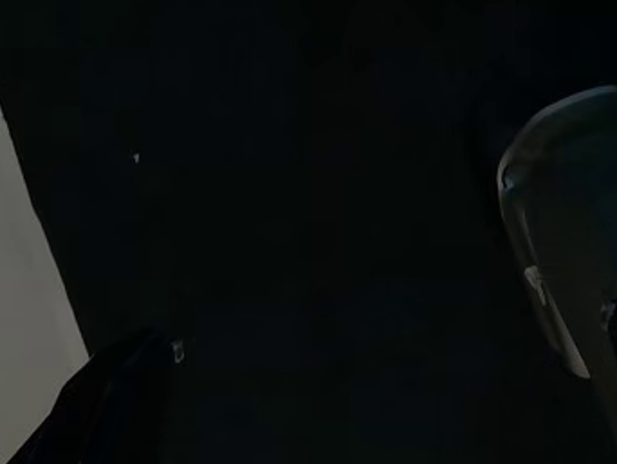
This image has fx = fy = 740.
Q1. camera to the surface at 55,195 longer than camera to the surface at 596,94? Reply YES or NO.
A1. YES.

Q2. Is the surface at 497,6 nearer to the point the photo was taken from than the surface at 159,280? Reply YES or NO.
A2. YES.

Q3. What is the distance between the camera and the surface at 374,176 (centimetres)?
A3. 59.8 cm.

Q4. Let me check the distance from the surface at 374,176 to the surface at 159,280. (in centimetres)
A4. 21.7 cm.

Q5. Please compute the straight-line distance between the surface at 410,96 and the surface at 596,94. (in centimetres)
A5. 34.7 cm.

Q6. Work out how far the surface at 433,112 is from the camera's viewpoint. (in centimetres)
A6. 57.8 cm.

